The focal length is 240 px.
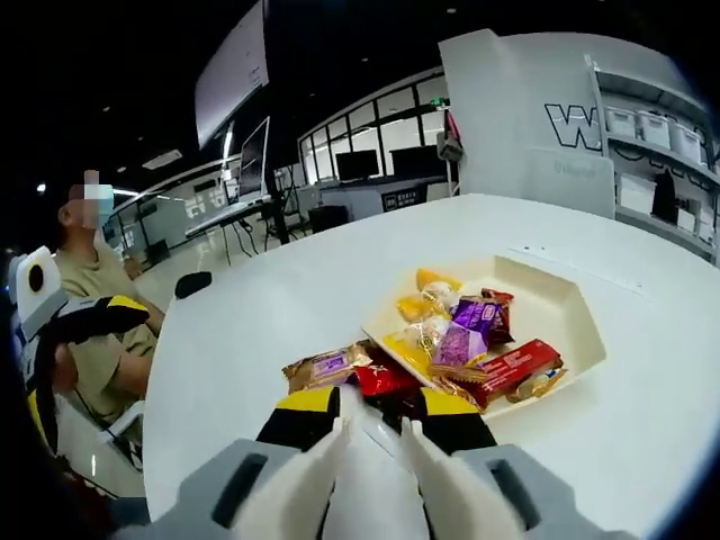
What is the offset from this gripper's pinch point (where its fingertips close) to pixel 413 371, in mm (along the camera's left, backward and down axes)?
(-13, -8, -1)

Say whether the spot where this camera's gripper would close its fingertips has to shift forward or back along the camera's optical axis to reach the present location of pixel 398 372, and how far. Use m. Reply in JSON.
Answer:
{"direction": "forward", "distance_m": 0.030}

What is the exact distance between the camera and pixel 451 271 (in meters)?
0.270

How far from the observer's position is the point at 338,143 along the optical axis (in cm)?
448.2

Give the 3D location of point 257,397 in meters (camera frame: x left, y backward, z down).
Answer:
(0.100, -0.168, 0.097)

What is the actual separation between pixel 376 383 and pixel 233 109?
0.780m

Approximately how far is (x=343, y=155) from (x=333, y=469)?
9.690 ft

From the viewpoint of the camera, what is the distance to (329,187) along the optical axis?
8.954 feet

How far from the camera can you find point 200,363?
0.681 feet

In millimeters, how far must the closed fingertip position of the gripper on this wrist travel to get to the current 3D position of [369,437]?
48

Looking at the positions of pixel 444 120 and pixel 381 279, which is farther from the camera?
pixel 444 120

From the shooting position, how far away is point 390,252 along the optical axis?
422 mm

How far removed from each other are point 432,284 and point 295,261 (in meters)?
0.307

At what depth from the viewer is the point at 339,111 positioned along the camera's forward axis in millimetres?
4007

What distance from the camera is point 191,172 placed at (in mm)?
3935

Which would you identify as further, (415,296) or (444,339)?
(415,296)

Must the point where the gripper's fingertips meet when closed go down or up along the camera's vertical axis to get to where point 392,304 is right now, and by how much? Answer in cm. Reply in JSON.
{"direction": "up", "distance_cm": 3.6}

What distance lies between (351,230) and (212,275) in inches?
14.43

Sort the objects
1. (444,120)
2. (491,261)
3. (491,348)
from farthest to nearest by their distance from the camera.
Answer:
(444,120)
(491,261)
(491,348)

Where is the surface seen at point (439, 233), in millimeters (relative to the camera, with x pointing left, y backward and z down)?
(-140, -490, -107)

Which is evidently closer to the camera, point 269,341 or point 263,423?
point 263,423

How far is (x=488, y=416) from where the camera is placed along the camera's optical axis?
3.90 inches

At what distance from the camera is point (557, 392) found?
0.410 feet

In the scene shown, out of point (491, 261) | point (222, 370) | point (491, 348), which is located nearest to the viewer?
point (491, 348)

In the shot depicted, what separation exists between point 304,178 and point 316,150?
77.9 centimetres

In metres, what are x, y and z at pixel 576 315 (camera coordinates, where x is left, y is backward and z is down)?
(-0.192, -0.163, 0.031)

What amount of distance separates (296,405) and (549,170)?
1201 mm
